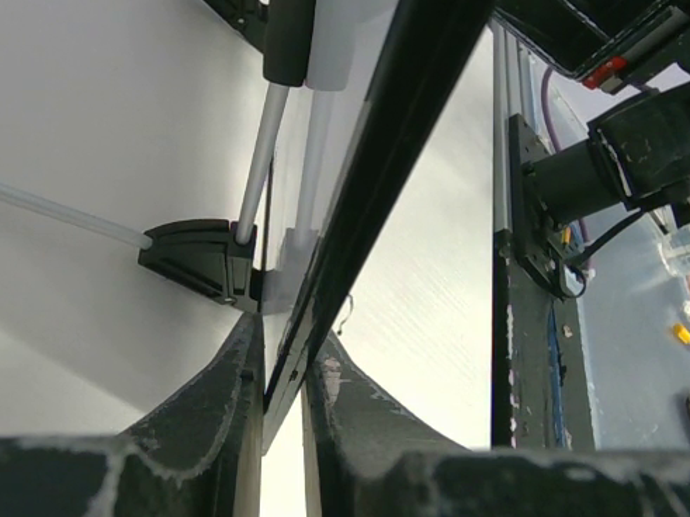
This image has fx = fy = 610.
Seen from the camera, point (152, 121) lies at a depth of 243 millimeters.
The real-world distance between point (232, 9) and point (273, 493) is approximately 219 millimeters.
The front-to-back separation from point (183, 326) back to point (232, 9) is 68 millimeters.
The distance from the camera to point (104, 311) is 197 millimeters.
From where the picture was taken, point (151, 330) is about 208 millimeters away.
